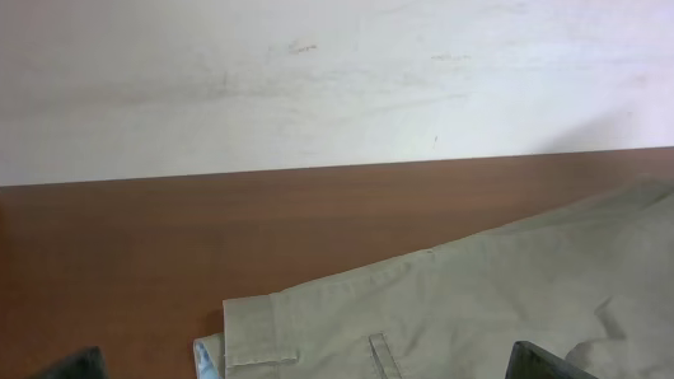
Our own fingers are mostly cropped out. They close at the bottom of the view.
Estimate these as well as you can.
How far must the arm move sideways so the gripper is aligned with the khaki garment at 366,352, in cm? right: 4.3
Project the fingertip-to-khaki garment at 366,352 vector onto the approach axis: how long is it, in cm? Leave out the unit. 17.0
